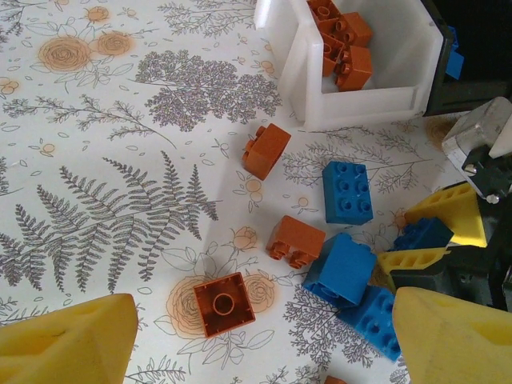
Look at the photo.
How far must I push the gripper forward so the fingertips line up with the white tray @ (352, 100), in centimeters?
19.3 cm
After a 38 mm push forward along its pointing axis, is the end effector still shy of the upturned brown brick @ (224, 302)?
yes
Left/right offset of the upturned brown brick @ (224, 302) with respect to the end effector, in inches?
left: 0.9 in
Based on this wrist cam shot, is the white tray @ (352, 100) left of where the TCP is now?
no
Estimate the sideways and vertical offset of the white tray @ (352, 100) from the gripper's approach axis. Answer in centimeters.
right: 7.4 cm, up: 2.9 cm
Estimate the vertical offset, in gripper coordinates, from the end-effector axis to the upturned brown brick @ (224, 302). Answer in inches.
down: 3.0 in
